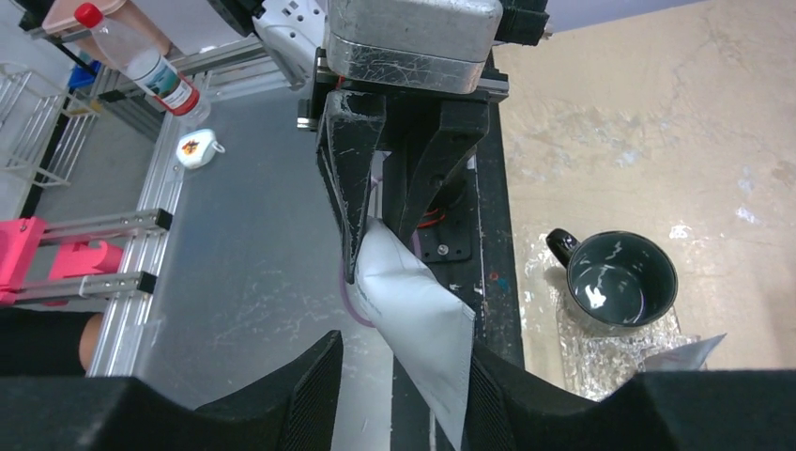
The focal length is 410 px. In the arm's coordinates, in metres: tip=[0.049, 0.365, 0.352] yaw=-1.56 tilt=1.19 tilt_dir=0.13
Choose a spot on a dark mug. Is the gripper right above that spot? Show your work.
Dark mug: at (620, 268)
Spot straight below the gripper: (398, 331)
Gap right in the picture: about 0.154 m
Gap up in the picture: about 0.115 m
Picture right, in the arm's axes = (cos(yaw), sin(yaw)) = (cos(-1.56), sin(-1.56)) = (0.011, -1.000)
Picture up, in the arm's axes = (-sin(yaw), cos(yaw)) = (1.000, 0.011)
Move = gap right * picture right + gap up * picture up = 0.154 * (0.011, -1.000) + 0.115 * (1.000, 0.011) = (0.117, -0.153) m
New position = tip + move = (0.049, 0.365) + (0.117, -0.153) = (0.166, 0.212) m
Distance to move = sqrt(0.117^2 + (-0.153)^2) = 0.193 m
Lined up (within 0.02 m)? 0.193 >= 0.02, so no
